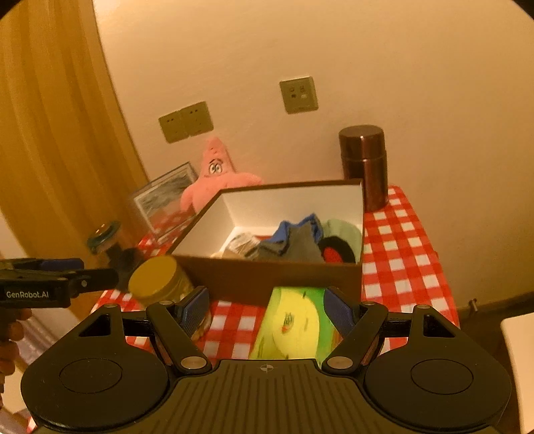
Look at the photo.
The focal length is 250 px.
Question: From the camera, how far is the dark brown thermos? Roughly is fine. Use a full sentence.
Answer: From where the picture was taken, the dark brown thermos is about 20 inches away.

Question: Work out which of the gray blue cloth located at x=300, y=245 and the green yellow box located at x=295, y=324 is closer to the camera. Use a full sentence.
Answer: Checking the gray blue cloth located at x=300, y=245 against the green yellow box located at x=295, y=324, the one with less depth is the green yellow box.

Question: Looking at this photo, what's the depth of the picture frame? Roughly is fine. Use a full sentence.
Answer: The distance between the lens and the picture frame is 27 inches.

